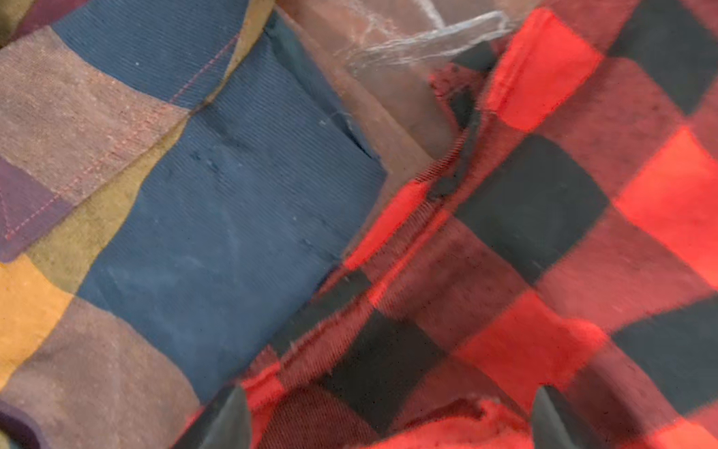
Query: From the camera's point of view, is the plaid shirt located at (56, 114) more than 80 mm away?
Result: yep
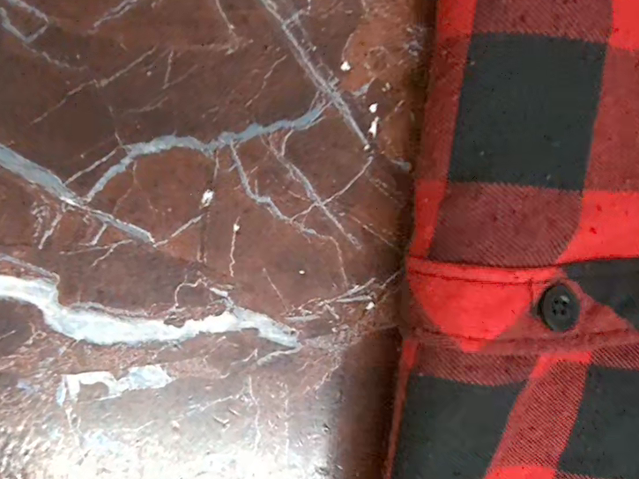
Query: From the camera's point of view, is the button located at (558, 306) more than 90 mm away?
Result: yep
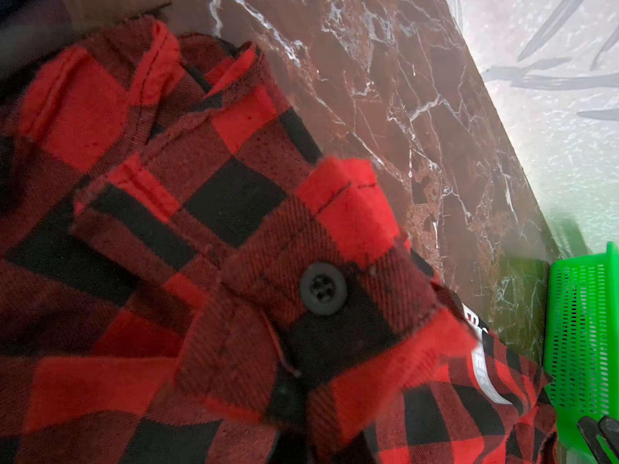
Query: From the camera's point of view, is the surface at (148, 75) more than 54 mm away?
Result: yep
